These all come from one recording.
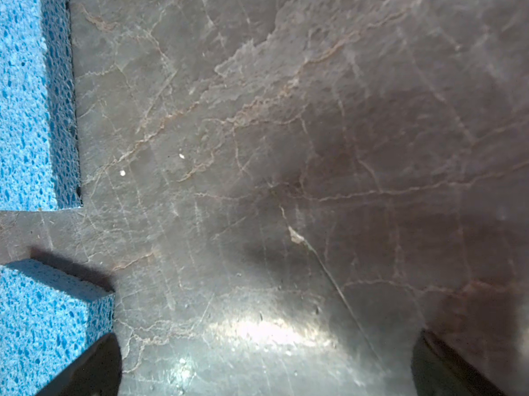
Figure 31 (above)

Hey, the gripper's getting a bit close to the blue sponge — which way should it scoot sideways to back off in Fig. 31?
Right

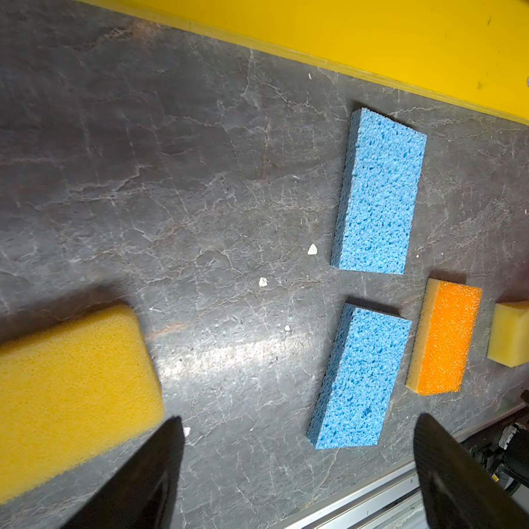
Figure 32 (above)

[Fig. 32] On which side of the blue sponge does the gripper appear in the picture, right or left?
Left

